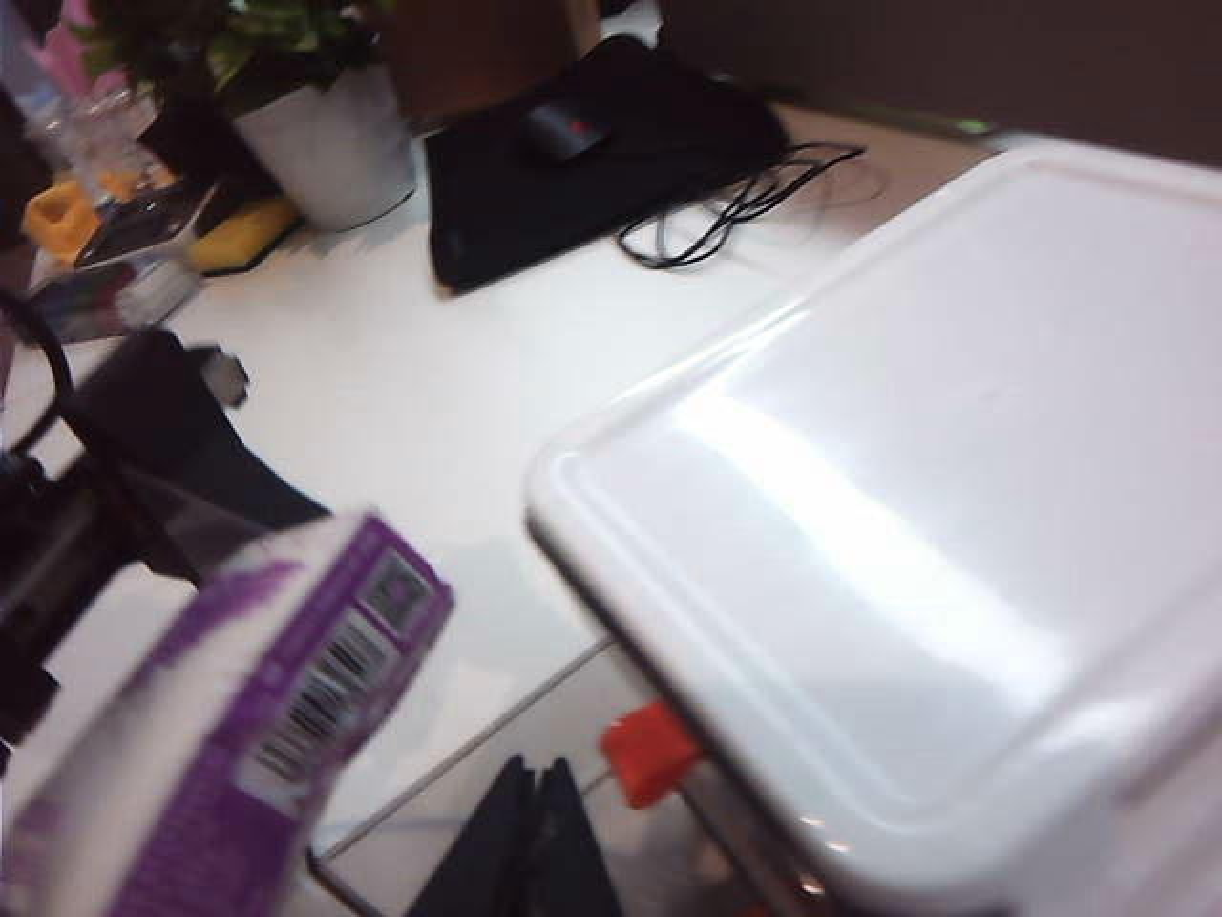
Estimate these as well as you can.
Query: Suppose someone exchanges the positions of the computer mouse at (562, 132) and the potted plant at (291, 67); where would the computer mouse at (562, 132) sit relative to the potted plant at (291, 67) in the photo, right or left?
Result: left
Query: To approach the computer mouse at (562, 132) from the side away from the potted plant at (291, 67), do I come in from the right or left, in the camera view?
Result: right
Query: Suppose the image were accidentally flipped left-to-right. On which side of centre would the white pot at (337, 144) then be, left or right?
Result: right
